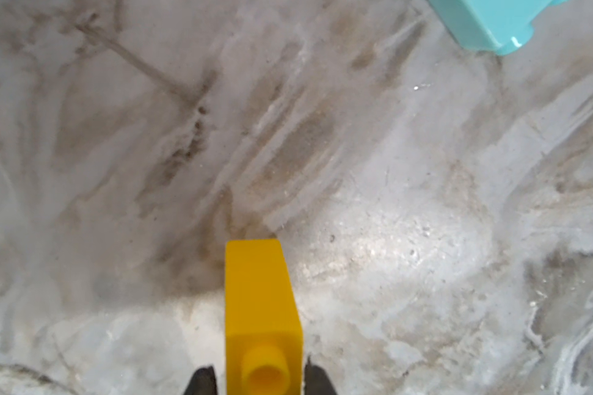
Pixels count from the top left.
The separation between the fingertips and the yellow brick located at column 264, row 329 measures 2 cm.
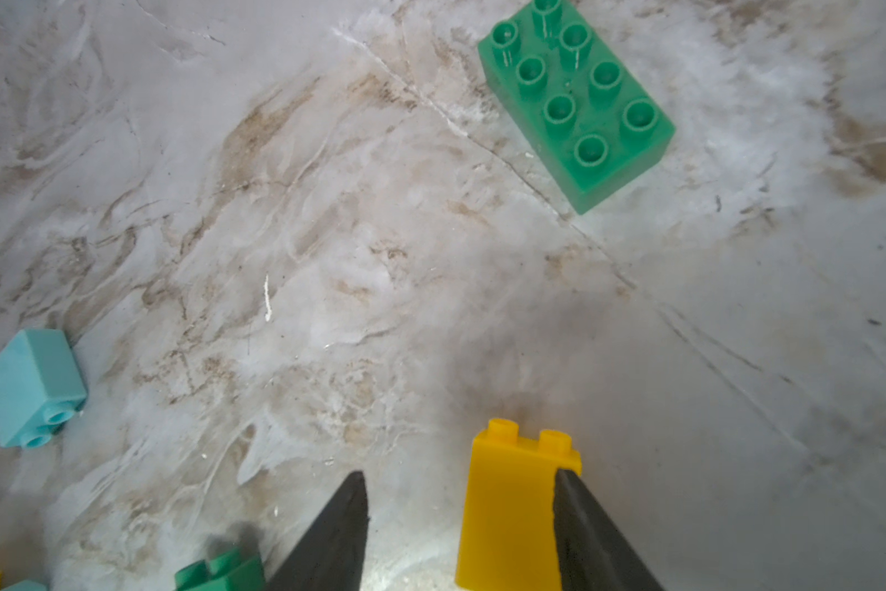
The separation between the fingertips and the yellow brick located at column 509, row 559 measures 3 cm.
